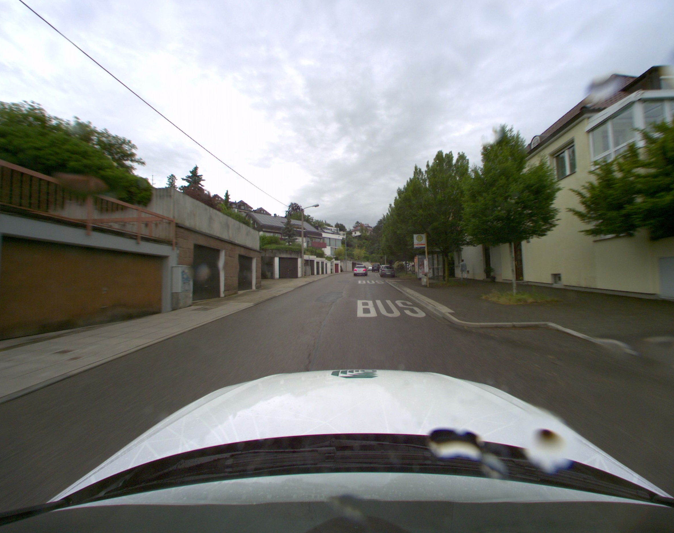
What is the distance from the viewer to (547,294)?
31.6ft

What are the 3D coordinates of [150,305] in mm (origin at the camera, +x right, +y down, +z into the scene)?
(-6179, 1277, 9559)

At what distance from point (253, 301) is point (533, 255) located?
46.6ft

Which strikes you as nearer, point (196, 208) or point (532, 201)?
point (532, 201)

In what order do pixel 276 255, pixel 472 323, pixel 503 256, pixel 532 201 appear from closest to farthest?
pixel 472 323, pixel 532 201, pixel 503 256, pixel 276 255

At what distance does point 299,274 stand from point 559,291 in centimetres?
2541

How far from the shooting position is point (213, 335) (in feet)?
21.0

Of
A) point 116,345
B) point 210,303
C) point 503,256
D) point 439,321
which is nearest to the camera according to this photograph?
point 116,345

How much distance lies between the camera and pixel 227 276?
1448cm

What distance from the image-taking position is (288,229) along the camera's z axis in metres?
56.1

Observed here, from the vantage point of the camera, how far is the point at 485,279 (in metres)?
19.3

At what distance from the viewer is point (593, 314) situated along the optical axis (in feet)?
23.3

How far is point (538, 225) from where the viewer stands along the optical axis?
31.1 feet

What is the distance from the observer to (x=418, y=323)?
7146 mm

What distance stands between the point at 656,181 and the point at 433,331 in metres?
6.69

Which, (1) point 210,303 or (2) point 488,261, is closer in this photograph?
(1) point 210,303

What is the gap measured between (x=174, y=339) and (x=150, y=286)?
14.3 feet

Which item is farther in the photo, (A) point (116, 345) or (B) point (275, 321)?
(B) point (275, 321)

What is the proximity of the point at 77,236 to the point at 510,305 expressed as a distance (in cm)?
1248

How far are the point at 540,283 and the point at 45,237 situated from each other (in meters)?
18.4

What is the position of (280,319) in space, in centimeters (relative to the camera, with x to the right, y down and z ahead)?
(-159, 150, 804)

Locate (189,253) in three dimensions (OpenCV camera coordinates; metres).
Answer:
(-5.84, -0.50, 11.34)

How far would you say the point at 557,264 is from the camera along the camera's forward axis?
1234cm
